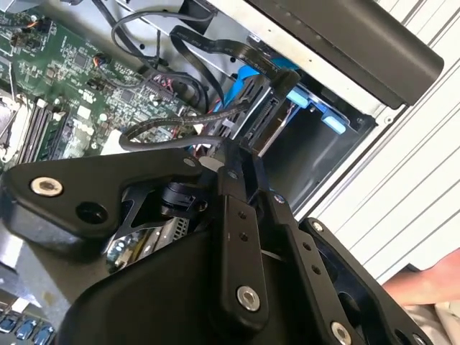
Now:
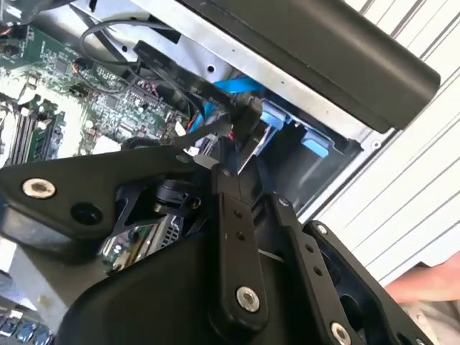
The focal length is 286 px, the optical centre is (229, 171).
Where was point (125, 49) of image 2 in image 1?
[142, 47]
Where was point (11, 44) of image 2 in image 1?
[32, 38]
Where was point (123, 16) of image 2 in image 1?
[156, 8]
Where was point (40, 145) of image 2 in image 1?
[52, 137]
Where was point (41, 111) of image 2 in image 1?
[56, 103]
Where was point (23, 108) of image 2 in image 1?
[39, 100]
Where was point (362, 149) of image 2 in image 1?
[376, 124]
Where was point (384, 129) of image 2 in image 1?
[397, 105]
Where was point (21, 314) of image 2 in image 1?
[21, 310]
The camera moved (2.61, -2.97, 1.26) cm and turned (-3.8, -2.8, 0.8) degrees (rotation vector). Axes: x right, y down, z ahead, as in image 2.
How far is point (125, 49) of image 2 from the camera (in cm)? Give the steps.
Same point in image 1: (142, 47)
Lens distortion: small
Without the rotation = (142, 47) rotated by (3.8, 2.8, -0.8) degrees = (153, 27)
Disparity in x = 153 - 125 = 28 px
Pixels from centre = 153 - 229 = -76 px
Depth = (focal length * move right - pixels from centre * move ahead) / disparity = (286 * 2.61 - (-76) * 1.26) / 28 = (746.46 - (-95.76)) / 28 = 842.22 / 28 = 30.1 cm
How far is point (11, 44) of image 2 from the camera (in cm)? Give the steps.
Same point in image 1: (32, 38)
Lens distortion: small
Without the rotation = (32, 38) rotated by (3.8, 2.8, -0.8) degrees = (44, 22)
Disparity in x = 44 - 11 = 33 px
Pixels from centre = 44 - 229 = -185 px
Depth = (focal length * move right - pixels from centre * move ahead) / disparity = (286 * 2.61 - (-185) * 1.26) / 33 = (746.46 - (-233.1)) / 33 = 979.56 / 33 = 29.7 cm
